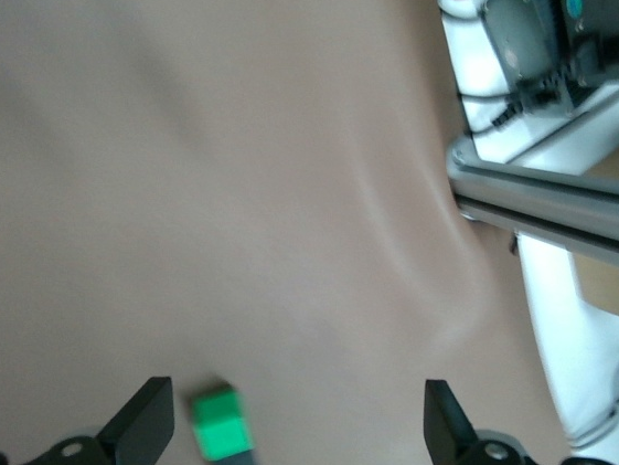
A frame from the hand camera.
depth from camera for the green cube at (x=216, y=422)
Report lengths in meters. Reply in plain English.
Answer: In this image, the depth of the green cube at (x=216, y=422) is roughly 0.338 meters.
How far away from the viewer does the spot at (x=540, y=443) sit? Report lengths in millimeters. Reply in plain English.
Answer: The distance from the camera to the spot at (x=540, y=443) is 536 millimeters.
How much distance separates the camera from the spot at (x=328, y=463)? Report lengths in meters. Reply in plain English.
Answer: The z-distance from the camera to the spot at (x=328, y=463) is 0.437 meters.
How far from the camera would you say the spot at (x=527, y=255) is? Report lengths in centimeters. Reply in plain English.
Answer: The distance from the camera to the spot at (x=527, y=255) is 45.2 centimeters.
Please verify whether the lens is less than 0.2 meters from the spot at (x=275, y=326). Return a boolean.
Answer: false
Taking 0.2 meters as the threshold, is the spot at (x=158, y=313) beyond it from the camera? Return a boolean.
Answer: true
